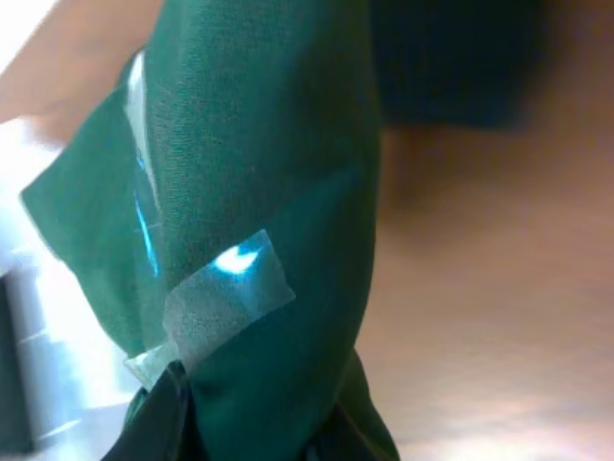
(1) Depth to the surface at [439, 144], please.
Solution: The depth is 279 mm.
(2) Guess how far the surface at [256, 397] is from the lens.
Solution: 75 mm, roughly.
(3) which is nearer, the surface at [469, 223] or the surface at [265, 200]
Solution: It looks like the surface at [265, 200] is nearer.
(4) Distance of the surface at [418, 67] from the lens?
Solution: 286 mm.
(5) Let me know the depth of the surface at [524, 220].
Solution: Roughly 256 mm.
(6) Depth reading at the surface at [448, 391]?
Solution: Roughly 271 mm.
